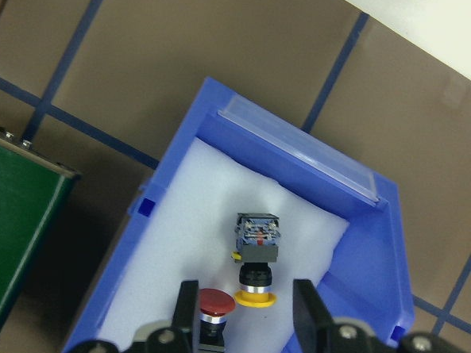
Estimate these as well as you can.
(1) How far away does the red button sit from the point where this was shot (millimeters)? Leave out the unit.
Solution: 327
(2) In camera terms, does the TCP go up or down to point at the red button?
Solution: down
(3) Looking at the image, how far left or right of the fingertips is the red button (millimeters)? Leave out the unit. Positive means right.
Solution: -15
